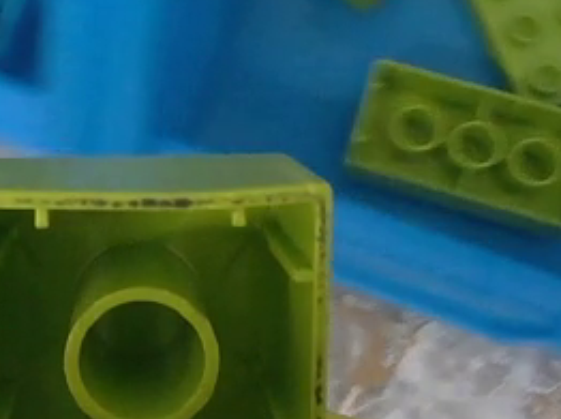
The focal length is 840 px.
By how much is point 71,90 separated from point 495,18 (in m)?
0.136

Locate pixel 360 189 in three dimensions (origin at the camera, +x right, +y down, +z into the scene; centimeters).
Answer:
(2.2, -0.6, 25.2)

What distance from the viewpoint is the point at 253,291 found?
0.081m

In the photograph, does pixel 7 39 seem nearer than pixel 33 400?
No

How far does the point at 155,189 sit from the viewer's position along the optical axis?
2.76 inches

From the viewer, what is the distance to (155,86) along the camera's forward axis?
178mm

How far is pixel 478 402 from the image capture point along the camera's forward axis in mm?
252

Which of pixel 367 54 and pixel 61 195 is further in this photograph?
pixel 367 54

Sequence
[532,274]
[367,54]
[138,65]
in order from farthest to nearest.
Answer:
[367,54], [532,274], [138,65]

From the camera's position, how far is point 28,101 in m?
0.202

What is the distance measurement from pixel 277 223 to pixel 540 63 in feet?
0.631

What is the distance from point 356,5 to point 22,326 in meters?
0.205

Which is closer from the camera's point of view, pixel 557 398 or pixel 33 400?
pixel 33 400

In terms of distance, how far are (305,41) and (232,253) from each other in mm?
191

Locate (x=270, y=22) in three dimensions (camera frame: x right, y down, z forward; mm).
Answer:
(-3, -59, 263)

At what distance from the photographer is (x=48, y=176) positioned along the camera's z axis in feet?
0.243

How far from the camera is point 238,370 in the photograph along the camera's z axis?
0.268 feet

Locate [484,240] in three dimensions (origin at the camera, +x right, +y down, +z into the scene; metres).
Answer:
(0.055, 0.008, 0.245)

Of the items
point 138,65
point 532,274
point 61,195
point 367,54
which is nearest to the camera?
point 61,195

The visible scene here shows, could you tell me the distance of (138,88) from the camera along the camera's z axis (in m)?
0.175

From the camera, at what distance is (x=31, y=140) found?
20.3 cm
